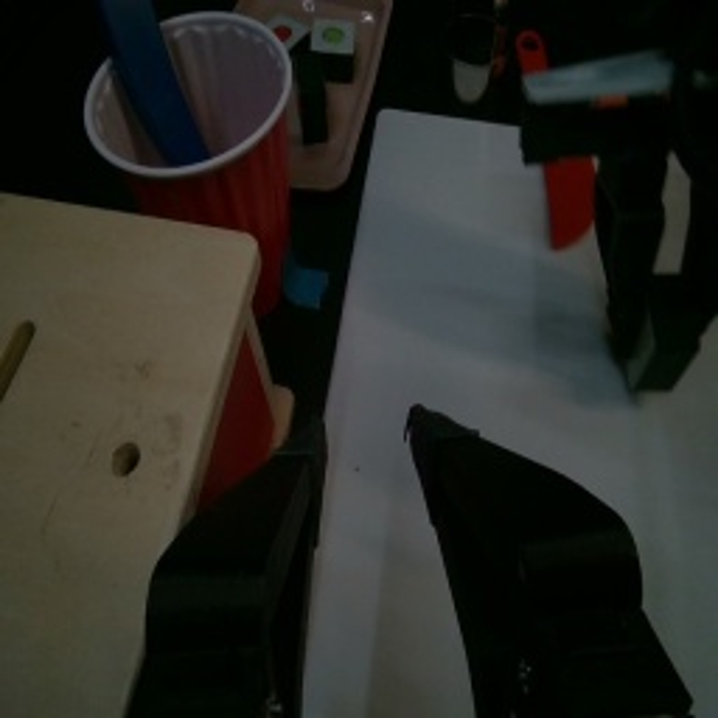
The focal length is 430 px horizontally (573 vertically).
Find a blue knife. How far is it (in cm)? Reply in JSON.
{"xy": [136, 57], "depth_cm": 20.6}
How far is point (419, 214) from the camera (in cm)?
30.0
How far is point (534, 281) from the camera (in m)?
0.275
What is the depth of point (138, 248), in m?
0.161
